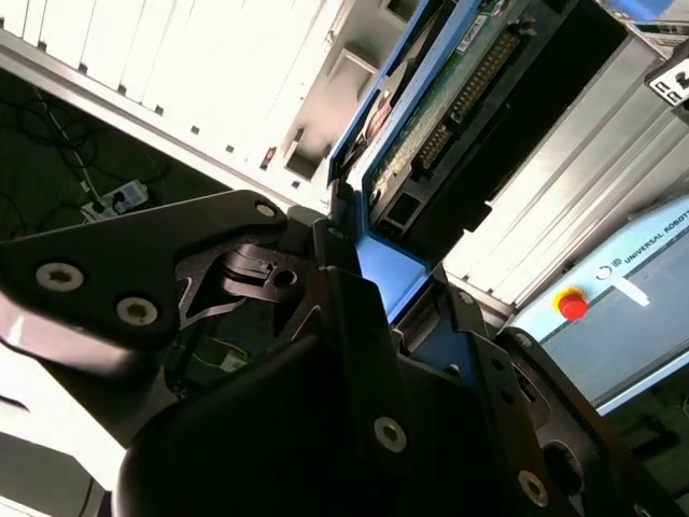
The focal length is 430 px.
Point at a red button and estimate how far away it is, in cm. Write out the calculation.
Position in the image: (573, 306)
Edge pixels: (563, 297), (583, 316)
Span in the image = sqrt((583 - 563)**2 + (316 - 297)**2) = 28 px
Physical span ~ 3.2 cm
Distance from the camera = focal length * physical span / span in the image = 430 * 3.2 / 28 = 49.1 cm
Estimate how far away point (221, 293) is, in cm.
10.5
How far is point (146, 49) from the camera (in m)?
0.40
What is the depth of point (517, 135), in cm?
11.5
